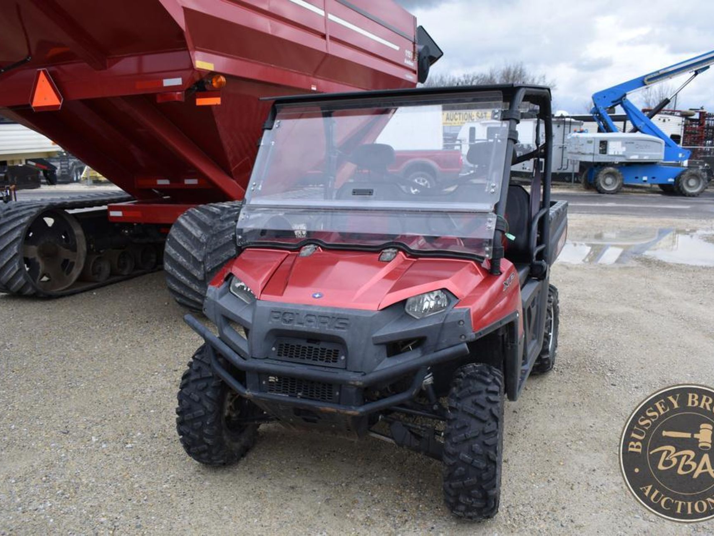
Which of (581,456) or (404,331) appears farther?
(581,456)

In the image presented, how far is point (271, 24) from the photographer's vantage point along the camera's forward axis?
17.2ft

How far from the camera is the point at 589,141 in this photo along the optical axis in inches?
751

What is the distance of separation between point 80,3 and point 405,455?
3.75m

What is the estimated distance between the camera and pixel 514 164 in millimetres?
3308

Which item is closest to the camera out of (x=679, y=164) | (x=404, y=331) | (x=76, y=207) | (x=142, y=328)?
(x=404, y=331)

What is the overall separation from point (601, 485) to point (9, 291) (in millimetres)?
5738

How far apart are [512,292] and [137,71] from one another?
3.49 m

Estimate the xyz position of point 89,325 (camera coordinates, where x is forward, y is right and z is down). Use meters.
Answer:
(5.69, -2.44, 0.53)

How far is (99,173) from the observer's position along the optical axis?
6698 millimetres

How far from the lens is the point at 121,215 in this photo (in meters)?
6.25

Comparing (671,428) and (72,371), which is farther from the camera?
(72,371)

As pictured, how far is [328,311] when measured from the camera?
2625mm

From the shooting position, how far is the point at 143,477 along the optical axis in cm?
322

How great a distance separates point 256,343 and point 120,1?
9.43ft

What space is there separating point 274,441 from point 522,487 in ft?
4.58

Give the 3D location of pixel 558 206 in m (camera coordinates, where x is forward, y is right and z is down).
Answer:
(4.41, 1.45, -0.44)

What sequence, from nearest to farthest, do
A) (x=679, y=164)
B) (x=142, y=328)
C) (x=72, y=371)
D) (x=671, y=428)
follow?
(x=671, y=428) → (x=72, y=371) → (x=142, y=328) → (x=679, y=164)

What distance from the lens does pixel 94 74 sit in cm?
501

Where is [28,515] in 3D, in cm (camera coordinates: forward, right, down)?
(293, -154, 116)

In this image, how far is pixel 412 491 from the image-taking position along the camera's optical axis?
3.07 meters

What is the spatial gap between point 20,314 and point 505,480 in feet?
16.4

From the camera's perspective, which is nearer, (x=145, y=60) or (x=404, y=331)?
(x=404, y=331)
